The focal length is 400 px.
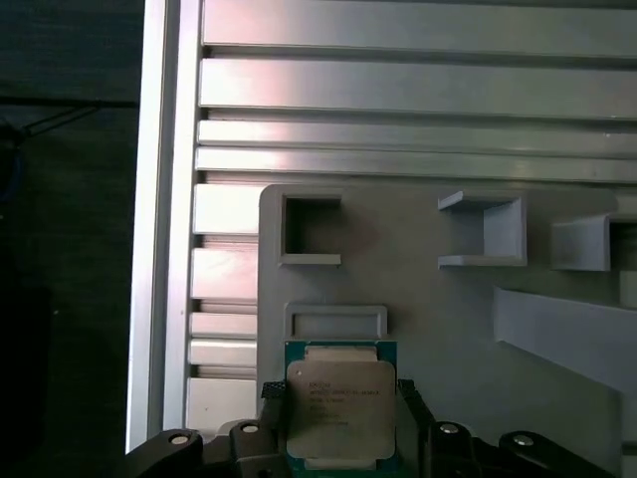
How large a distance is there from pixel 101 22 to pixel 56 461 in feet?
4.059

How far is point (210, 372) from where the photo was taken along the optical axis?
0.243m

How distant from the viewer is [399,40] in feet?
0.813

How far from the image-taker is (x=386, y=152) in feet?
0.807

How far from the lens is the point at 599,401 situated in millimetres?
235

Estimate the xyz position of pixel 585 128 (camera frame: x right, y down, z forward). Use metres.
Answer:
(0.170, -0.072, 0.246)

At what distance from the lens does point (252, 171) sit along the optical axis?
9.74 inches

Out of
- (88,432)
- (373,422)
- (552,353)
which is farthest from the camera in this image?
(88,432)

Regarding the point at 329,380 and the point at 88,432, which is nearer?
the point at 329,380

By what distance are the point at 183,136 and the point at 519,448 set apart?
233 mm

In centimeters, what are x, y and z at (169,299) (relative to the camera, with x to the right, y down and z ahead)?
(-9.1, 3.5, 24.4)

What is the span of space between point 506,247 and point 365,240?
0.077 meters

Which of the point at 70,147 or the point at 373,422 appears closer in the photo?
the point at 373,422

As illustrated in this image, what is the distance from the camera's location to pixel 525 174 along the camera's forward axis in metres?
0.245

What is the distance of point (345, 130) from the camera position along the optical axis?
0.247 m

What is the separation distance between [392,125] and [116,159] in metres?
1.069

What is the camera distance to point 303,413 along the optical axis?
5.96 inches

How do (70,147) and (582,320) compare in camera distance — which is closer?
(582,320)

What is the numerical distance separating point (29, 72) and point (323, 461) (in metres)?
1.405

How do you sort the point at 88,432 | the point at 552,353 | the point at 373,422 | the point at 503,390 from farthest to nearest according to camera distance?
the point at 88,432
the point at 503,390
the point at 552,353
the point at 373,422

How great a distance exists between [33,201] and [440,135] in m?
1.226

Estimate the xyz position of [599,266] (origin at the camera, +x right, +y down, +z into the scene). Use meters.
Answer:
(0.145, 0.012, 0.200)

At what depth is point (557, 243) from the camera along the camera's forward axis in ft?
0.762
